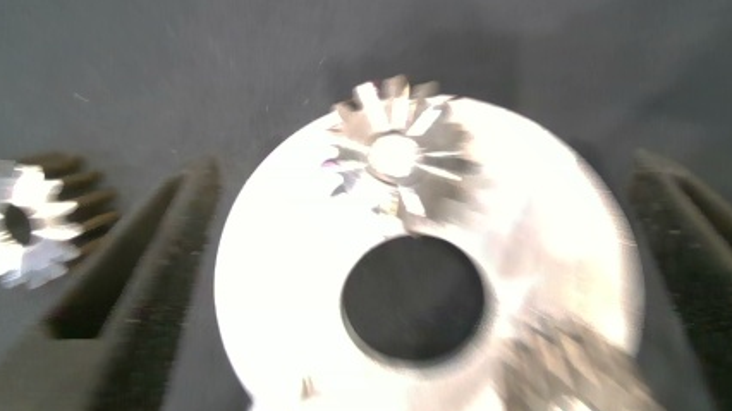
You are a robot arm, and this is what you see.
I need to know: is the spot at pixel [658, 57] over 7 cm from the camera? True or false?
true
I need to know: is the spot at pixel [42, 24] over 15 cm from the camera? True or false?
true
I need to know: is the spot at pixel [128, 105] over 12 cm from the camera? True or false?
true
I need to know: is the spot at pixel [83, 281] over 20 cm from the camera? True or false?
false
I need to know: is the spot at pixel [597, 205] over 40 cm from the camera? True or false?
false
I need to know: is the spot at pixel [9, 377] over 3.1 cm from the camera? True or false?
true
